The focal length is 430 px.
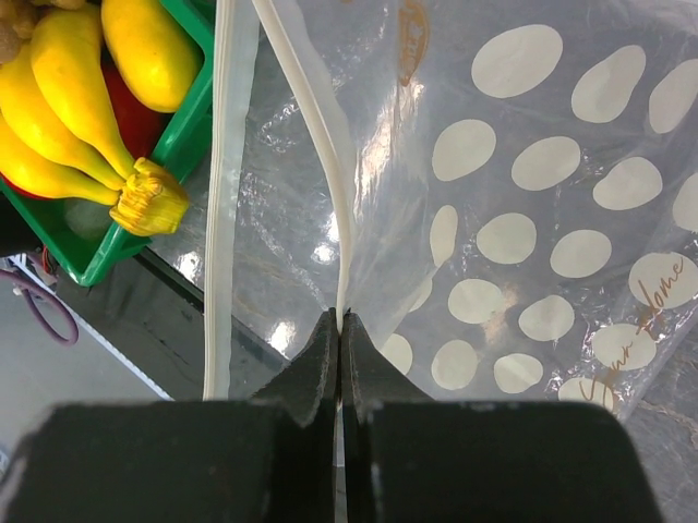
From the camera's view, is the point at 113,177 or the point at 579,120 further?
the point at 113,177

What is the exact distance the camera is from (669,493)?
0.902ft

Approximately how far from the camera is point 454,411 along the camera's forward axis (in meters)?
0.034

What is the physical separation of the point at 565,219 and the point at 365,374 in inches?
8.69

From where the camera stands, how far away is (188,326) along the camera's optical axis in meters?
0.411

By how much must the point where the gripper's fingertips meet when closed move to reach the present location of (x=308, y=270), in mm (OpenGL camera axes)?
(-29, 14, -192)

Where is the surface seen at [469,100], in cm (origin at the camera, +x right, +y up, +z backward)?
(7.6, 10.1, -26.5)

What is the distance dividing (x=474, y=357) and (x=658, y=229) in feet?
0.444

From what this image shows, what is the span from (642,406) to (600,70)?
0.207 meters

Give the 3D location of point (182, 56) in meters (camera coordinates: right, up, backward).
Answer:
(-0.102, 0.128, -0.263)

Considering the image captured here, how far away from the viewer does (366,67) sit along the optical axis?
286 millimetres

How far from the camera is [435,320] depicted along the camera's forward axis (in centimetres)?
30.0

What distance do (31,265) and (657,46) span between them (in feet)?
2.002

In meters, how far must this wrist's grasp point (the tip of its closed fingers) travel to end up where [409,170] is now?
0.168

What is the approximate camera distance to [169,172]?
293 mm

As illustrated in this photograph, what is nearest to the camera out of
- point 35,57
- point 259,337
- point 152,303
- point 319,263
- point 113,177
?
point 35,57

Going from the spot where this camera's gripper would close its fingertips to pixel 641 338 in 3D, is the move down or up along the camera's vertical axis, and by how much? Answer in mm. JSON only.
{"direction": "down", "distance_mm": 25}

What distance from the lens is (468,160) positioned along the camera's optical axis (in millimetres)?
274

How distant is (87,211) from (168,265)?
0.086 metres

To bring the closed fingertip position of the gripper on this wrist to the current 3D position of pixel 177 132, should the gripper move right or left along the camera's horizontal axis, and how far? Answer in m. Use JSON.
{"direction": "left", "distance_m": 0.111}

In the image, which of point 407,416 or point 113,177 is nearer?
point 407,416

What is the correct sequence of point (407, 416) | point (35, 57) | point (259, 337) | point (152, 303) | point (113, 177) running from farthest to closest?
point (152, 303)
point (259, 337)
point (113, 177)
point (35, 57)
point (407, 416)

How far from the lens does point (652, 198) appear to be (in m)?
0.241

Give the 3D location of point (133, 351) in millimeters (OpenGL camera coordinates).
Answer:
(-228, -95, -452)

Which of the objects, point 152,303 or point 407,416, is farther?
point 152,303

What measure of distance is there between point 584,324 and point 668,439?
0.090 meters

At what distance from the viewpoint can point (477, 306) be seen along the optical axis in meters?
0.290
